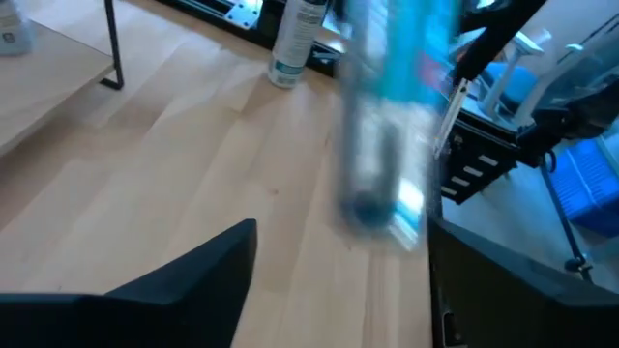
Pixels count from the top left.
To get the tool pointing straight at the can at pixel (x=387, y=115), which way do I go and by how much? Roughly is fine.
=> Right: 2 centimetres, up: 3 centimetres.
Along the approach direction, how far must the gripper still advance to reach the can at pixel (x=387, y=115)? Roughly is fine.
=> 5 centimetres.
